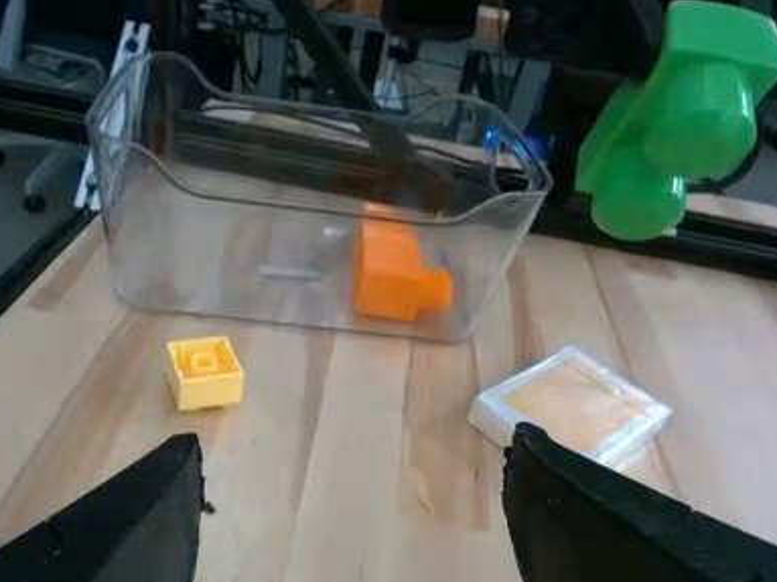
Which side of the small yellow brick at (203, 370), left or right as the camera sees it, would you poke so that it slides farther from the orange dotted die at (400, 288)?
right

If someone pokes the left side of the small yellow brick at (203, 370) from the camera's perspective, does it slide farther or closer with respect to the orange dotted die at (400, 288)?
closer

